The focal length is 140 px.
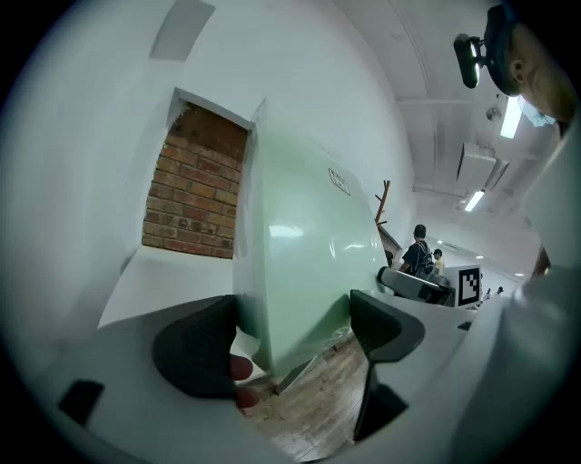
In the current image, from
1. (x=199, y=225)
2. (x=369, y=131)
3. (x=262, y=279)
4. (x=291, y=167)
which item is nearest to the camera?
(x=262, y=279)

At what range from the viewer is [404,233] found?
3.010 meters

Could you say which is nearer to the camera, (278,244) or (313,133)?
(278,244)

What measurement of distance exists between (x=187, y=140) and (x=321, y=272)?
723 millimetres

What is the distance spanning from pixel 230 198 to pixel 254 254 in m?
0.661

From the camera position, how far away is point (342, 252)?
11.0cm

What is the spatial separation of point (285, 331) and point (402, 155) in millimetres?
2503

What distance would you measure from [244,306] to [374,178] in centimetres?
145.7

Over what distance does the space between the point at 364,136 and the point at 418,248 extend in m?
1.270

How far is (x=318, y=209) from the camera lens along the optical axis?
108 millimetres

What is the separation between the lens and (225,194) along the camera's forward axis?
627 millimetres

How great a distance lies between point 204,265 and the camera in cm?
56.3

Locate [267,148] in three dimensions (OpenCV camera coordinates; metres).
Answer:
(-0.019, -0.065, 0.099)

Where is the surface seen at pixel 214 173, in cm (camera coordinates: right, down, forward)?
(-35.7, -26.1, 56.8)

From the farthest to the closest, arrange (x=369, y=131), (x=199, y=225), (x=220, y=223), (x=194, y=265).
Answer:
(x=369, y=131)
(x=220, y=223)
(x=199, y=225)
(x=194, y=265)

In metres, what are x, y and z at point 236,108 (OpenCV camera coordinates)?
(-0.210, -0.466, 0.404)

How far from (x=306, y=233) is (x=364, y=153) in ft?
3.930

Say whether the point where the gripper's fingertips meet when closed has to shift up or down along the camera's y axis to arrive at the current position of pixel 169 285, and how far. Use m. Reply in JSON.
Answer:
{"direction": "down", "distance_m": 0.136}

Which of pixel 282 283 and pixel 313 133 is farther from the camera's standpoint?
pixel 313 133

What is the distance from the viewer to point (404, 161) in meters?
1.673

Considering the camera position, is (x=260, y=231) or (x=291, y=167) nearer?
(x=260, y=231)

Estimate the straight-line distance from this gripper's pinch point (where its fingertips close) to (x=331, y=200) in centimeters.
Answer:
8.5

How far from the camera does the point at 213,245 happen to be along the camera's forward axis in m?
0.657

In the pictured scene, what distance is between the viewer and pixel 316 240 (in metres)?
0.098

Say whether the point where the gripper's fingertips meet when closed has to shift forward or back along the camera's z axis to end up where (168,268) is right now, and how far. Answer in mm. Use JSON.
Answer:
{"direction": "forward", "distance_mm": 308}

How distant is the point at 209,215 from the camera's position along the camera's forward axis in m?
0.607

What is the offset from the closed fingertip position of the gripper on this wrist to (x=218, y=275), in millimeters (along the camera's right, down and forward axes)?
(-326, 147, 433)
